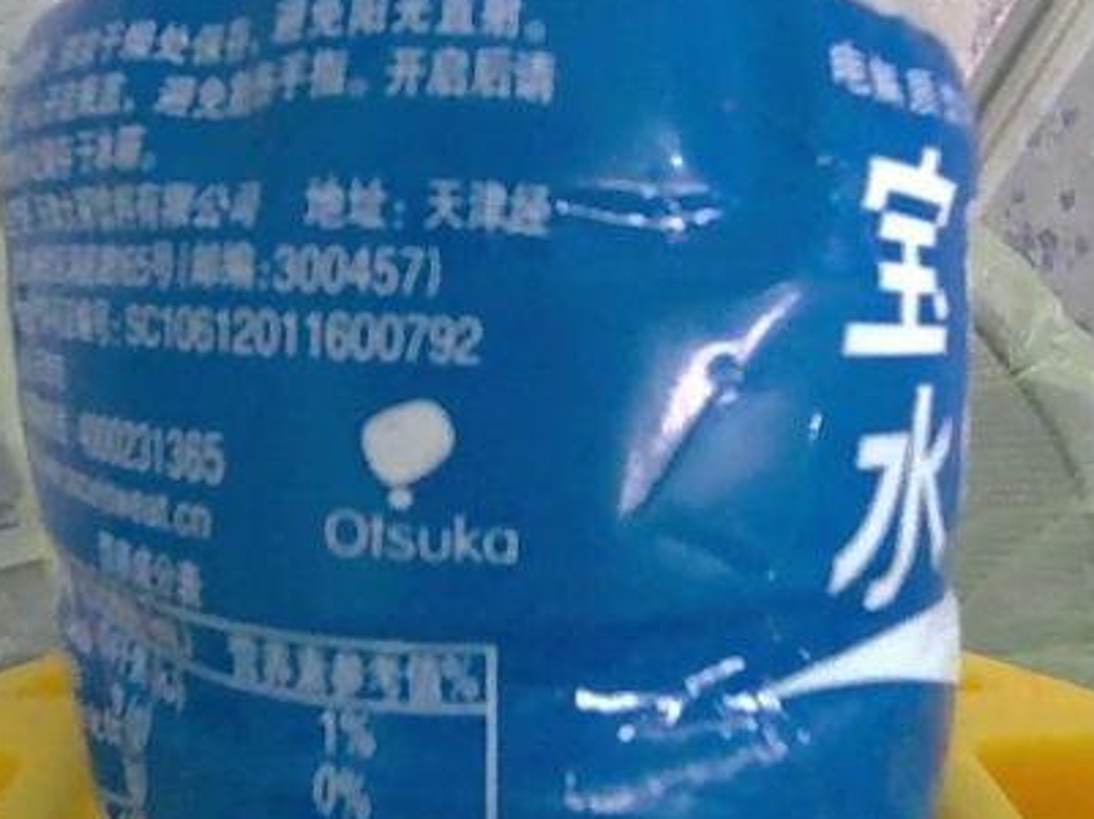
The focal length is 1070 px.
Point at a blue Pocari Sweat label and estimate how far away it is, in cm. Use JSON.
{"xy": [492, 293], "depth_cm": 5.4}
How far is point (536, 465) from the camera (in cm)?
5.4
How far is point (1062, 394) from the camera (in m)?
0.286
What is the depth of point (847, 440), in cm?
6.0
